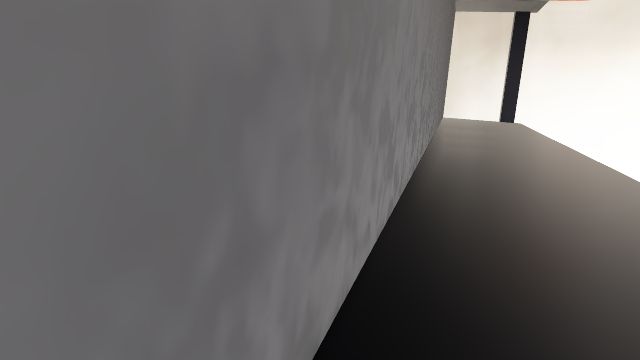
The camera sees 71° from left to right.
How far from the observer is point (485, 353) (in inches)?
8.36

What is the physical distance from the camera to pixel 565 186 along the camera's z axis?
0.630 m

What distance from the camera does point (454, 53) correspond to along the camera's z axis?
8.047 feet

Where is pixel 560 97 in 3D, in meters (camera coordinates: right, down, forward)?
(1.255, -0.430, 2.345)

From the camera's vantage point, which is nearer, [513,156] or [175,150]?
[175,150]

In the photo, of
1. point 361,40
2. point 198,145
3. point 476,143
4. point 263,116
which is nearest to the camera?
point 198,145

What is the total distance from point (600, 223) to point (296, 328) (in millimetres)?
404

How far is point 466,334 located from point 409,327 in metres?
0.029

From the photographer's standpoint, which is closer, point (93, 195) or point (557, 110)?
point (93, 195)

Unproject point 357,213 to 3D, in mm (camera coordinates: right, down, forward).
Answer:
(22, 20, 264)

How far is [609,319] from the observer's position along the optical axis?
0.253 m

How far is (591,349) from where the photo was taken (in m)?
0.221

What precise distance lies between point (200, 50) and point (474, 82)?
2569 millimetres

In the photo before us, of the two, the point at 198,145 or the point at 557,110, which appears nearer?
the point at 198,145

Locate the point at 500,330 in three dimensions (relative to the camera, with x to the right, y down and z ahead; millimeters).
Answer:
(94, 78, 234)

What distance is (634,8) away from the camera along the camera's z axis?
2.183 m

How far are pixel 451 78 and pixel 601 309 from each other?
2373mm

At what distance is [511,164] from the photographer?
0.800 meters

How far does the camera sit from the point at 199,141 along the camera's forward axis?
89 mm

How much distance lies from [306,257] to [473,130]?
141.9cm

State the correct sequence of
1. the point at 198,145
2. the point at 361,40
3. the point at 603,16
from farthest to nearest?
the point at 603,16, the point at 361,40, the point at 198,145

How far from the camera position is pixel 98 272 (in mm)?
66

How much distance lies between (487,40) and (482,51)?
2.36 inches
